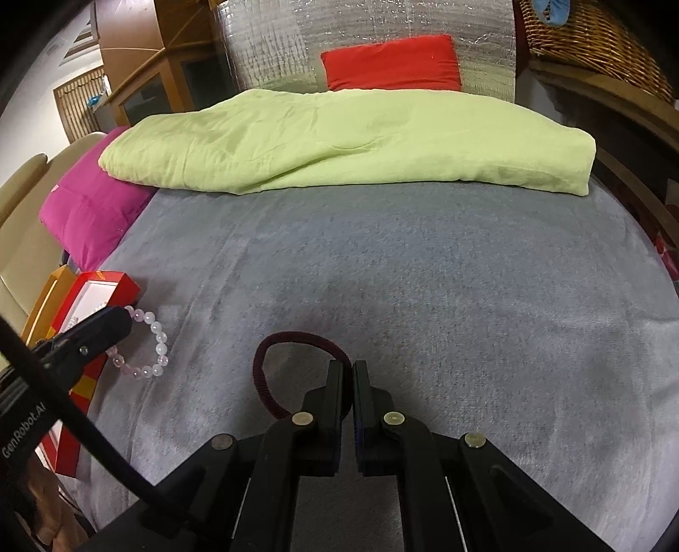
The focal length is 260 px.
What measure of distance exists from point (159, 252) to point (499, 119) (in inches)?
20.05

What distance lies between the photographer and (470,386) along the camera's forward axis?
0.14m

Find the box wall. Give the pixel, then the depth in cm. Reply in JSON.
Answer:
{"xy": [127, 285], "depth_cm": 22.4}

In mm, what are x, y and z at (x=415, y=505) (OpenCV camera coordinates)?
(17, 48, 45)

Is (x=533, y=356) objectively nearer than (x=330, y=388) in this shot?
No

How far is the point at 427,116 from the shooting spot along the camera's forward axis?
0.945ft

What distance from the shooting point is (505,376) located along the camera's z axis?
0.14 m

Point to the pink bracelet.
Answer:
[155, 344]

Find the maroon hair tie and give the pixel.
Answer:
(272,370)

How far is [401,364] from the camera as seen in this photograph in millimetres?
158

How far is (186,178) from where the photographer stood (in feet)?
1.09

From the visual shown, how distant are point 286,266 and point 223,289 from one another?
65mm

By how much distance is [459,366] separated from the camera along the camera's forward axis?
0.494 ft

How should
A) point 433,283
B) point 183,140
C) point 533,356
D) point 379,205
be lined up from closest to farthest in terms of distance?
1. point 533,356
2. point 433,283
3. point 379,205
4. point 183,140

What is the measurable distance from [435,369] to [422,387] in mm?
15

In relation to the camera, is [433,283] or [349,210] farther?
[349,210]

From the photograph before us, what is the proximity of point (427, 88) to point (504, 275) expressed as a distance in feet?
2.14

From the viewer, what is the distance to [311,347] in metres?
0.18

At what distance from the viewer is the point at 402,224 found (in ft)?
0.80

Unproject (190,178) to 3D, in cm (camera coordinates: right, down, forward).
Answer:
(-24.4, -19.3, 33.0)
